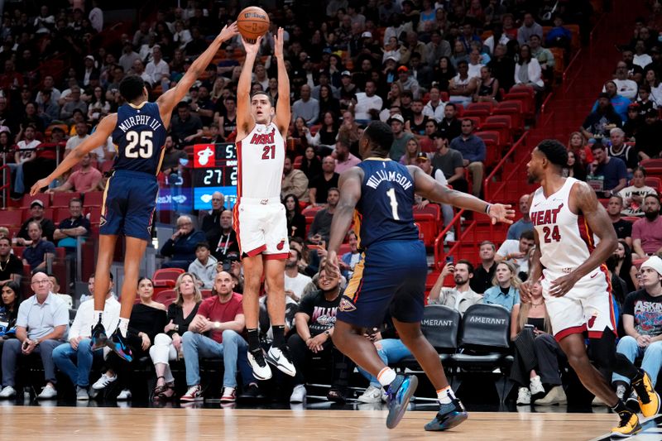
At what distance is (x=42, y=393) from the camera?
37.2ft

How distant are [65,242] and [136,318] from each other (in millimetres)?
3470

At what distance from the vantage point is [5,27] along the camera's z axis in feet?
80.9

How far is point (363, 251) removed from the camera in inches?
276

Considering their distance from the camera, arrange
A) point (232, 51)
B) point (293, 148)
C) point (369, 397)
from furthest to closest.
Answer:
1. point (232, 51)
2. point (293, 148)
3. point (369, 397)

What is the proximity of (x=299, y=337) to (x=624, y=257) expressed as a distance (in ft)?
12.8

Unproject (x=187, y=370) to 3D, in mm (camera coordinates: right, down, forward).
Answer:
(-1634, 1705, 10789)

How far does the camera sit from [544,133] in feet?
55.3

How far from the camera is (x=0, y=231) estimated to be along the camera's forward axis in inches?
550

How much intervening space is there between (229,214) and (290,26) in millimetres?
8775

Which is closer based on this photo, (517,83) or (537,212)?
(537,212)

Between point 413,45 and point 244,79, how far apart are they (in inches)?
427

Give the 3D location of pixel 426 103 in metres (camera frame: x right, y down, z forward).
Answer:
(1.76, -2.16, 17.44)

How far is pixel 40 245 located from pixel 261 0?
1165cm

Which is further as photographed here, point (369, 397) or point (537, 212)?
point (369, 397)

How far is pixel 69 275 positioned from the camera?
13.3 m

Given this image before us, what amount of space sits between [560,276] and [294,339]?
14.5 ft

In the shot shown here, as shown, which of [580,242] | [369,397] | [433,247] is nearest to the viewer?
[580,242]

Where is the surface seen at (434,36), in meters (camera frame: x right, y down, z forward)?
(2.02, -3.58, 18.45)

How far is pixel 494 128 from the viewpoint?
53.1 ft

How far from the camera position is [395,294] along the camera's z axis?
6.87 m

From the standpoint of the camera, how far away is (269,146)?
8.38 metres
